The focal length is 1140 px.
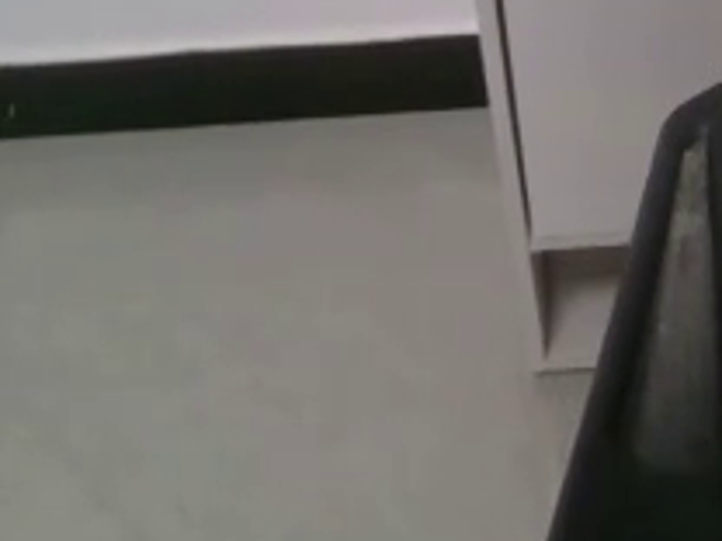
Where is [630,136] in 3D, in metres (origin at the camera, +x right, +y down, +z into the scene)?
(0.148, -0.075, 0.617)

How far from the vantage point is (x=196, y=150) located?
989 millimetres

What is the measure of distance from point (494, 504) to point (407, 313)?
16.6cm

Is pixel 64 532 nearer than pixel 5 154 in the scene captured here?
Yes

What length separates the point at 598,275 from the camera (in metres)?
0.827

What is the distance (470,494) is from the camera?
2.587 feet

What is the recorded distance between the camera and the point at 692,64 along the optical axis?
0.576 m

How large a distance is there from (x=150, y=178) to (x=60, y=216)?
0.074 meters

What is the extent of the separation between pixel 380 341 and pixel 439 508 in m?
0.139

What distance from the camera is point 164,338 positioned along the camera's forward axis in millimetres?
903

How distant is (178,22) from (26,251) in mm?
215

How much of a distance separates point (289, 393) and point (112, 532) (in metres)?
0.143

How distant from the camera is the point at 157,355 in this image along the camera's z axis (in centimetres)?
89.7

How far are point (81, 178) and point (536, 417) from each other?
434 mm

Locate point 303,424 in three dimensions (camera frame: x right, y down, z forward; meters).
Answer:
(-0.037, 0.108, 0.842)

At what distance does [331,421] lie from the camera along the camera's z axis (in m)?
0.839

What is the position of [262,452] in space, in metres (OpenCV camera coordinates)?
(-0.065, 0.126, 0.837)

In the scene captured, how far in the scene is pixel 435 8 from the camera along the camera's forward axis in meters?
0.905

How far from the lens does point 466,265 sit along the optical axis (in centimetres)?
88.6
